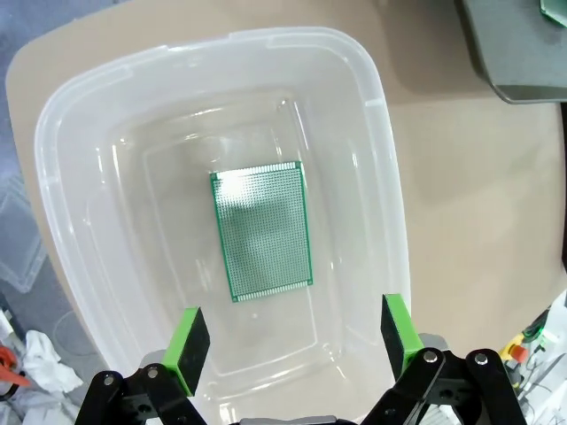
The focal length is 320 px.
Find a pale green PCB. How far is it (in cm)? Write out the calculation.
Location: (261, 230)
Opposite edges: (255, 167), (275, 293)
Apparent size = sqrt((275 - 255)**2 + (293 - 167)**2) = 128 px
Real size ~ 12.2 cm
Depth = focal length * real size / apparent size = 320 * 12.2 / 128 = 30.5 cm
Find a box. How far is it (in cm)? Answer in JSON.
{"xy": [381, 116], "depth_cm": 19.4}
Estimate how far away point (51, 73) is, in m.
0.21
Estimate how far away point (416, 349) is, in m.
0.10
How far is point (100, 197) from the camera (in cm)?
24.1
